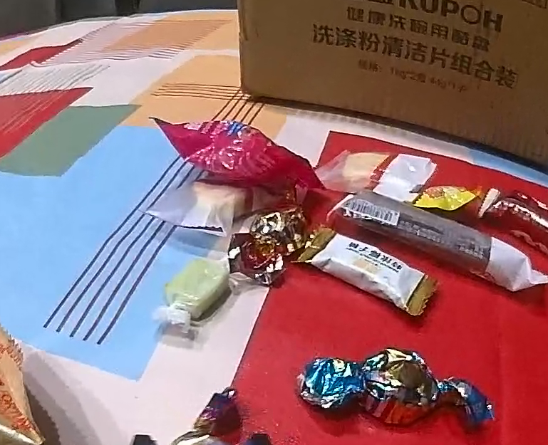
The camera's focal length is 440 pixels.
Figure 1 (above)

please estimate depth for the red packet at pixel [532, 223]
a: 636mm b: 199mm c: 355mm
b
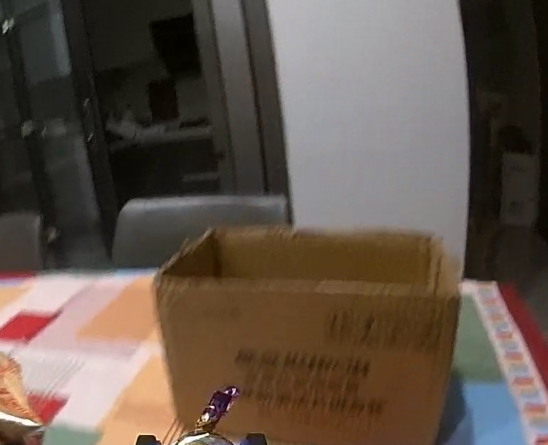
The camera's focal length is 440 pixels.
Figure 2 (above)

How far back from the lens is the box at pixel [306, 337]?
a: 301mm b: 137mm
a
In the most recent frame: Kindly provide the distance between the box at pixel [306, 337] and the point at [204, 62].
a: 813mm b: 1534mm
b
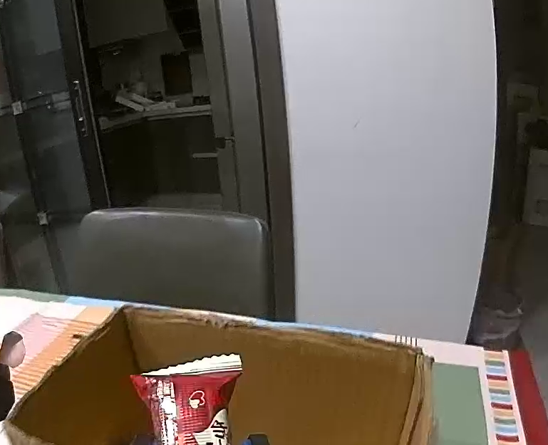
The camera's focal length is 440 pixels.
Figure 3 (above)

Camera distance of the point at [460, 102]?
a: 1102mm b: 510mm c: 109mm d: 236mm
a
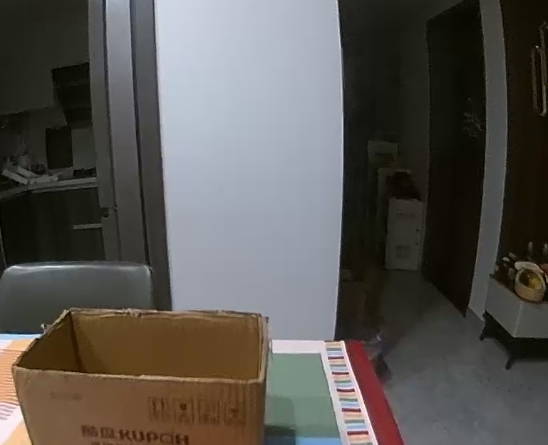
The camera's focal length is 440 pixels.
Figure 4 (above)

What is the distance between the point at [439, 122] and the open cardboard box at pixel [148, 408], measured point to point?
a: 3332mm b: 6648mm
a
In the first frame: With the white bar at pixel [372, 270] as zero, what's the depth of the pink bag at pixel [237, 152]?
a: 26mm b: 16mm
a
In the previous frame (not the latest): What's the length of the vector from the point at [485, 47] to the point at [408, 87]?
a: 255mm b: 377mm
a
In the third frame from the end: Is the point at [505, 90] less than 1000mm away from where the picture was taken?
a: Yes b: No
b
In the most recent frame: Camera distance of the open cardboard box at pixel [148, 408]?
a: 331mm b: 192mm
a
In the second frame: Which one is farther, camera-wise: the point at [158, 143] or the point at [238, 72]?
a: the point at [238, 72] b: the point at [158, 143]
b
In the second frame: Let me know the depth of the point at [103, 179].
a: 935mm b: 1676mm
b
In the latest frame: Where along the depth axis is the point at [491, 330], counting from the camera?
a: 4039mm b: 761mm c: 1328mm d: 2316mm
d
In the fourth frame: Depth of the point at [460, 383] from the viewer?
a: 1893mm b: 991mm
a
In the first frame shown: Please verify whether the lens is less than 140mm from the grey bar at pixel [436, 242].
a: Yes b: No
b
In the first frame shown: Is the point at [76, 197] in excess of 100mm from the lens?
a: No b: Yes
b
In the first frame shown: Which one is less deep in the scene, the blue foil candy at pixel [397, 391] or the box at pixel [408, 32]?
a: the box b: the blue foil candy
b
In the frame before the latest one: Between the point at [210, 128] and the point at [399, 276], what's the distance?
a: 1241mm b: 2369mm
b
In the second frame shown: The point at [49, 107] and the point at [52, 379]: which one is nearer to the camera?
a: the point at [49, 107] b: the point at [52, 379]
b
